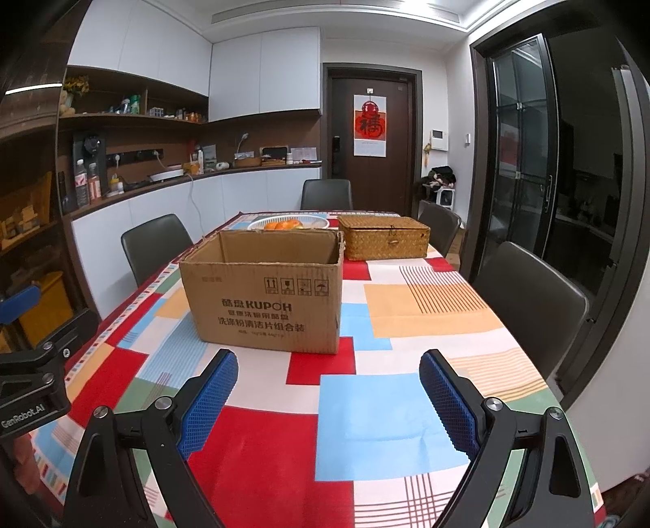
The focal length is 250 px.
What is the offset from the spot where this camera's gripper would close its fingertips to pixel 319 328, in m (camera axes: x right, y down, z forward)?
(-0.015, 0.030, 0.212)

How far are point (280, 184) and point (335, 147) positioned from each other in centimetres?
75.7

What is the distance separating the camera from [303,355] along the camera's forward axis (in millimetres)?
369

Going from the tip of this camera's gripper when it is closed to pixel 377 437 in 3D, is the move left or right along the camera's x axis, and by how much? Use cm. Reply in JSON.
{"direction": "right", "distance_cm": 5.4}

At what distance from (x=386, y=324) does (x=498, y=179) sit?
1.783m

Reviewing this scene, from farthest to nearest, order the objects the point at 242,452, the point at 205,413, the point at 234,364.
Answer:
the point at 242,452 > the point at 234,364 > the point at 205,413

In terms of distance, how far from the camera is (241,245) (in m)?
0.446

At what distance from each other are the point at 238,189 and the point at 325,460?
87.56 inches

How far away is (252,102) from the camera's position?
1676 millimetres

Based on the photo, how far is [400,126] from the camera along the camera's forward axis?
2163 millimetres

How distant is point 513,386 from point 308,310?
0.333m

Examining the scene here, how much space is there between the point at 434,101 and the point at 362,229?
224.0 cm

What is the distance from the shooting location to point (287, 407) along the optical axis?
0.926 feet

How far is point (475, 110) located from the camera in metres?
1.394

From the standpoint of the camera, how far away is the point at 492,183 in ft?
5.037

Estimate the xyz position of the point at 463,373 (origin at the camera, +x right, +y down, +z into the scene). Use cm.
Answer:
(20.2, 14.0, 31.8)

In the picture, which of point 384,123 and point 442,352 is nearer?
point 442,352

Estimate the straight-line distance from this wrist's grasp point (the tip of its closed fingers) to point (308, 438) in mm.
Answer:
184

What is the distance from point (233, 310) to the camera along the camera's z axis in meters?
0.339

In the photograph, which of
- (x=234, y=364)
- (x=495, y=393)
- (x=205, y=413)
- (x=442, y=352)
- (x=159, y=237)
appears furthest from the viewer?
(x=159, y=237)

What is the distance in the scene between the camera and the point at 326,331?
0.343 m

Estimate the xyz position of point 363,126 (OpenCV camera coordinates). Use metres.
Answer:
(0.349, -1.554, 2.188)

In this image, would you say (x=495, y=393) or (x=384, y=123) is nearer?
(x=495, y=393)

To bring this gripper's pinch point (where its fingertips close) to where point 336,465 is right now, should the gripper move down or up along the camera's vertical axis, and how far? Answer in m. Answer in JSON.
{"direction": "down", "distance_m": 0.159}

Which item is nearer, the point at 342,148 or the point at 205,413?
the point at 205,413

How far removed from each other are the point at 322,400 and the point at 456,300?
0.370 m

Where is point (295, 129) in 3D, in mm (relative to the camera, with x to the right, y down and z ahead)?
(-316, -1419, 2048)
